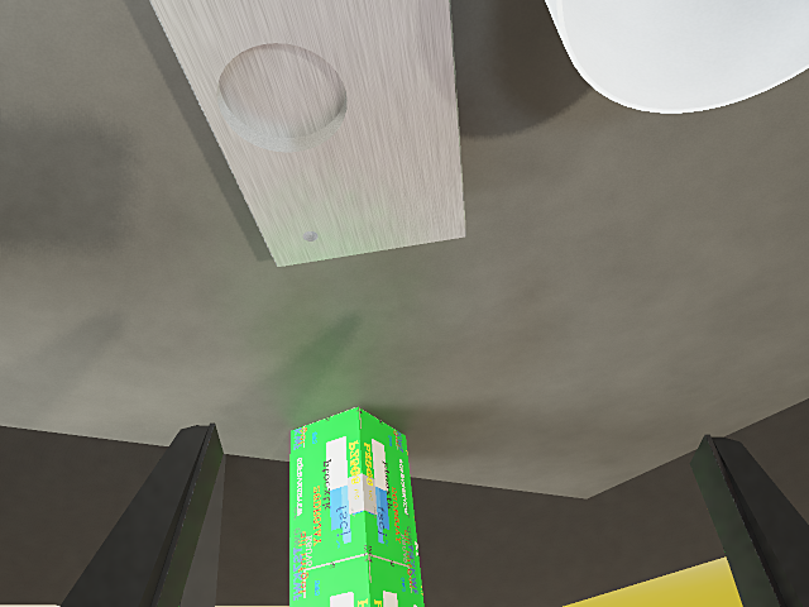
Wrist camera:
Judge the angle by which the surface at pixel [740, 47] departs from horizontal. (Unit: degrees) Approximately 89°
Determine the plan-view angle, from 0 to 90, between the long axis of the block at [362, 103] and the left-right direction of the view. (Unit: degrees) Approximately 83°
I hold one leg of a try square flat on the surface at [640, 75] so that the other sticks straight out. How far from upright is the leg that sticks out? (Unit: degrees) Approximately 89°
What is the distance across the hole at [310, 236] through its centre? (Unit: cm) Approximately 0.6 cm
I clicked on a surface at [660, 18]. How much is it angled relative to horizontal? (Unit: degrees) Approximately 87°
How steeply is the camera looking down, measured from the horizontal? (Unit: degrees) Approximately 35°
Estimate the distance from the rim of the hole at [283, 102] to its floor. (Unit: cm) Approximately 0.7 cm
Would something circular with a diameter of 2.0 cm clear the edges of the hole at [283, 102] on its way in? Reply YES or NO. YES
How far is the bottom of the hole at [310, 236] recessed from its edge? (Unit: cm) Approximately 0.4 cm
